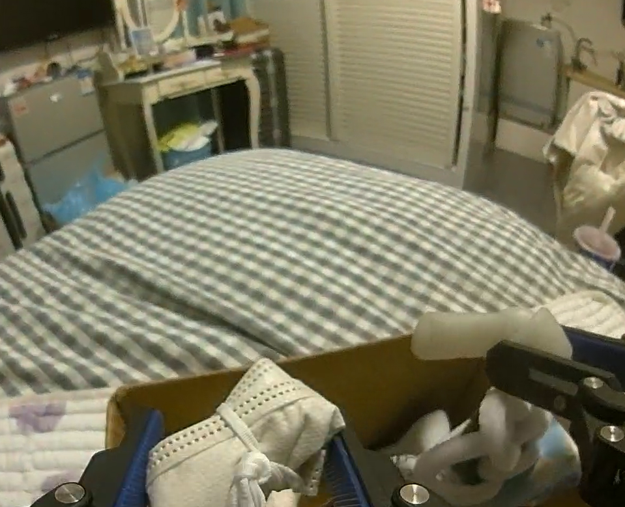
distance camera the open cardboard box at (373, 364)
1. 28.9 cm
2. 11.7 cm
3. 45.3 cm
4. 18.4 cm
4. 18.4 cm
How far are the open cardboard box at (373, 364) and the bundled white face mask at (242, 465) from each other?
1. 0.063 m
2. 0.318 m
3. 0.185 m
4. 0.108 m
4. 0.108 m
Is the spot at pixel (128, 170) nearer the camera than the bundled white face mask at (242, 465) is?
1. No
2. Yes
1. No
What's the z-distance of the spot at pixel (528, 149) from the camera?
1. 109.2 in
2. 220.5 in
1. 109.2 in
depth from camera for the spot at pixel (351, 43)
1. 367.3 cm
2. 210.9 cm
2. 210.9 cm
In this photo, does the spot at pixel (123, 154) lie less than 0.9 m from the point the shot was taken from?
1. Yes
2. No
2. No
